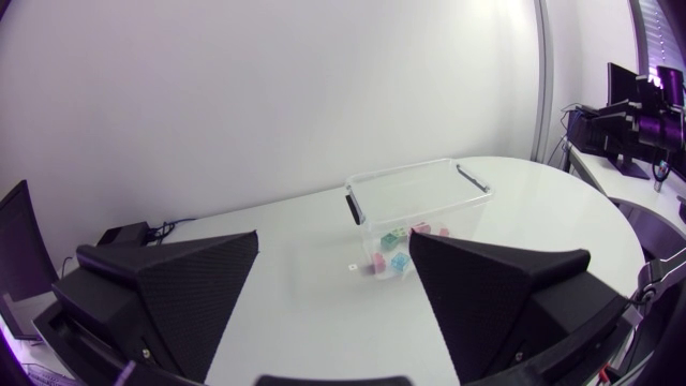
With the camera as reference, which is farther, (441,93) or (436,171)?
(441,93)

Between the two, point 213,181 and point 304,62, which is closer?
point 304,62

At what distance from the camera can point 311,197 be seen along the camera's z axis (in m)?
0.825

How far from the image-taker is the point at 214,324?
0.063 meters

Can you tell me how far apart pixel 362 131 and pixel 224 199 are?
537mm

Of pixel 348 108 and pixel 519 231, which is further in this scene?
pixel 348 108

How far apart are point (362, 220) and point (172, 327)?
1.228 feet

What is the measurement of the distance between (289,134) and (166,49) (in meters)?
0.492

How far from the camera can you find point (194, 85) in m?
0.606

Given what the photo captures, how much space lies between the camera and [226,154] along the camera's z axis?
726mm

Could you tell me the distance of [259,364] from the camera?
32.0 cm

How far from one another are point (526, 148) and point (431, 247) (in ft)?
5.018

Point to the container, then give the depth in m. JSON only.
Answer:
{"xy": [416, 188], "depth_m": 0.565}

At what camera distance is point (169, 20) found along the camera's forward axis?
491 mm

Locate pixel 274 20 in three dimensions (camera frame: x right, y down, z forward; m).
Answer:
(-0.169, -0.449, 0.592)

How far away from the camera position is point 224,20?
0.550 m

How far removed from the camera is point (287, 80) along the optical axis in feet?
2.239

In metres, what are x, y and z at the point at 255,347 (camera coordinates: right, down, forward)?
(-0.144, 0.322, 0.352)
